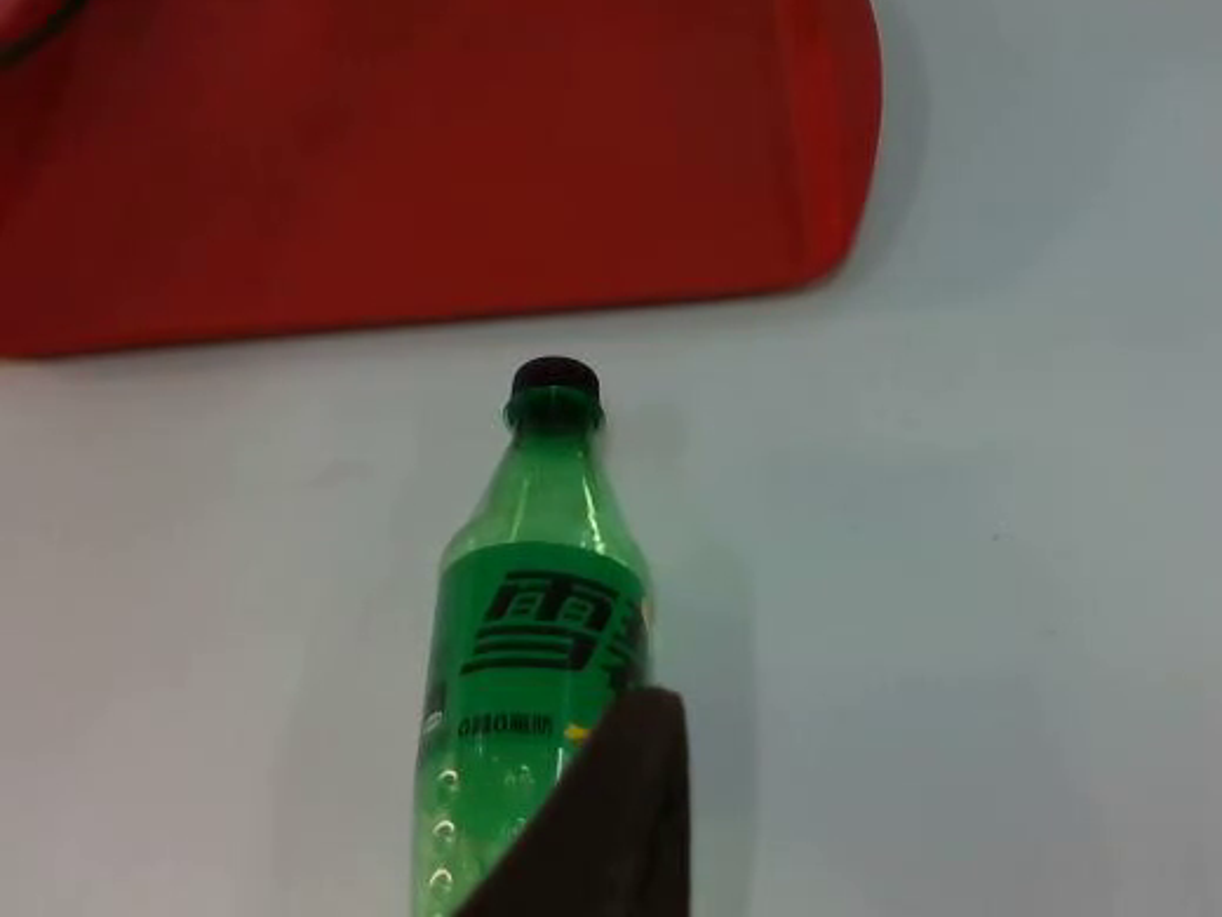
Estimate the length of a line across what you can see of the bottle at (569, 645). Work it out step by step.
Physical size ≈ 5.8 cm
Endpoints: (435, 630), (647, 655)
Size in pixels = √((647 − 435)² + (655 − 630)²) = 213 px
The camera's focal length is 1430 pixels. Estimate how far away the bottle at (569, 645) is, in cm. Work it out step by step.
Distance = focal length × physical size ÷ size in pixels = 1430 × 5.8 ÷ 213 = 38.9 cm
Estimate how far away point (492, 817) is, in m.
0.346
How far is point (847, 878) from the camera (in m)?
0.390
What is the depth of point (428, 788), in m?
0.358
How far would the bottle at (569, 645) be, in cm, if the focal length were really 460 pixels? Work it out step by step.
Distance = focal length × physical size ÷ size in pixels = 460 × 5.8 ÷ 213 = 12.5 cm
